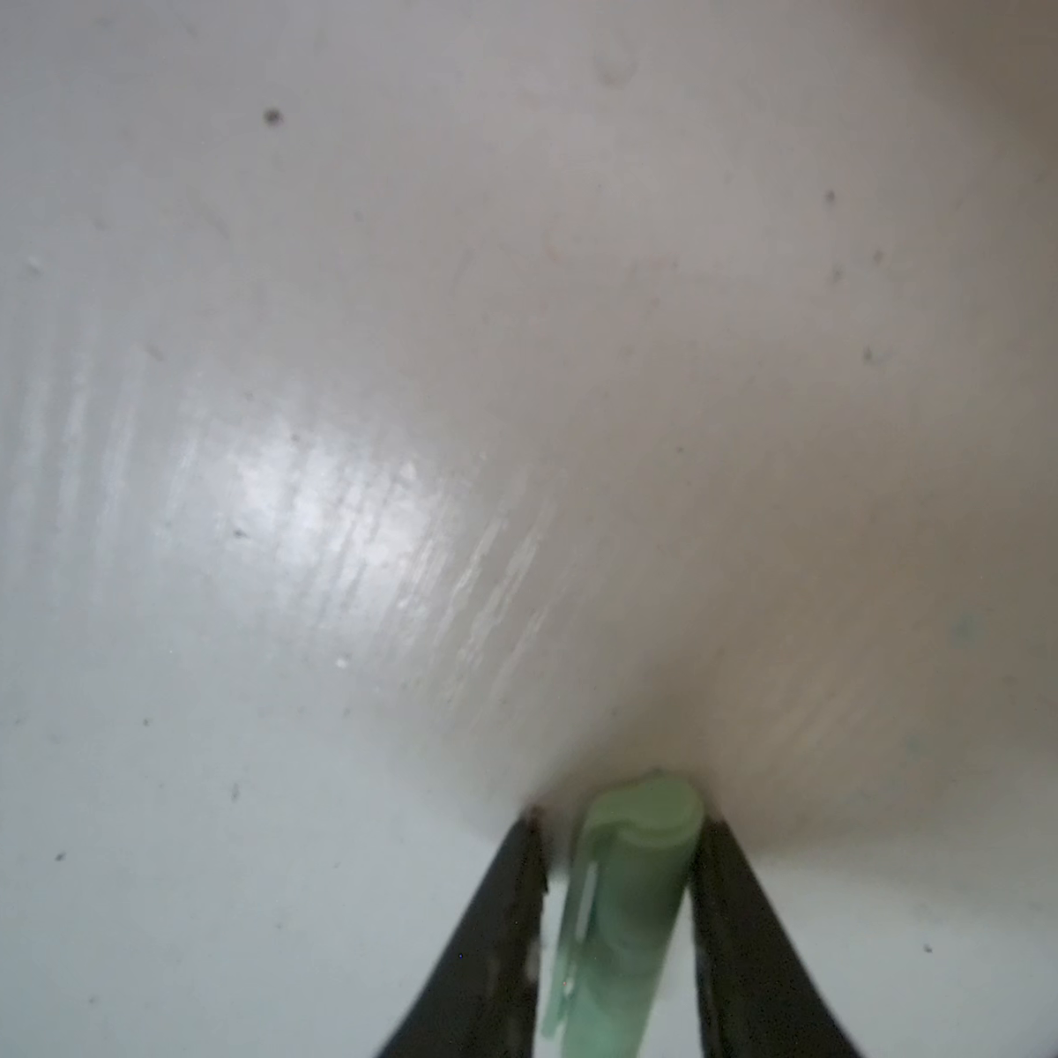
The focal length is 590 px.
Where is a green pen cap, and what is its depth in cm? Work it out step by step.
Pixel: (639, 831)
Endpoints: (566, 902), (672, 931)
Span in the image = sqrt((672 - 566)**2 + (931 - 902)**2) = 110 px
Actual span ~ 1.7 cm
Distance = focal length * actual span / span in the image = 590 * 1.7 / 110 = 9.1 cm
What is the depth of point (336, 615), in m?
0.080
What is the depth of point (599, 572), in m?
0.079
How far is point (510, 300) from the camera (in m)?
0.066
